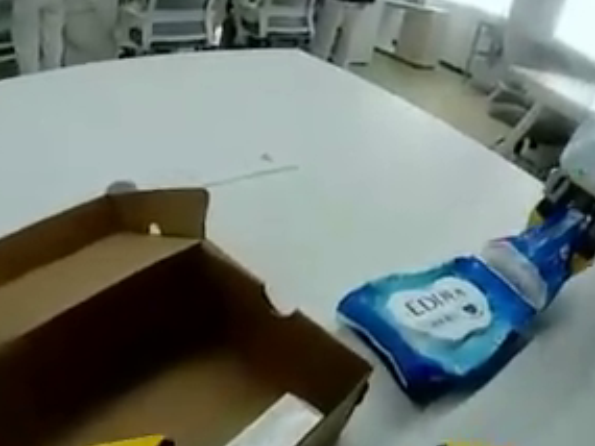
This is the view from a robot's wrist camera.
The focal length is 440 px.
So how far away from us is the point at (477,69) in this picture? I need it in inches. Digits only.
167
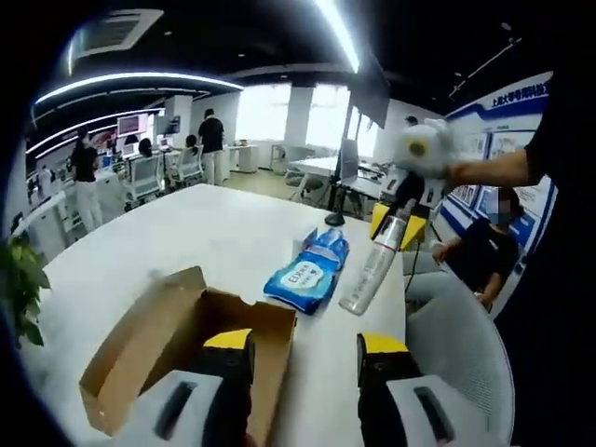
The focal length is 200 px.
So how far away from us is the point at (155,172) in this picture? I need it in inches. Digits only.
75
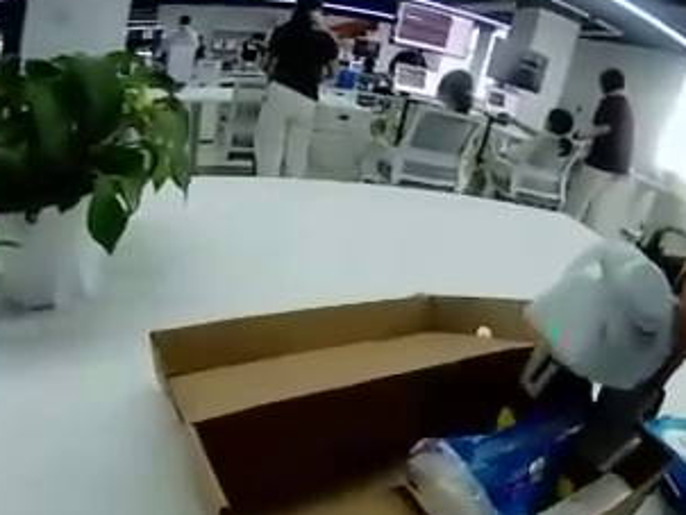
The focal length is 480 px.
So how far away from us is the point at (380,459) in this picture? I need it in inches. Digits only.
13
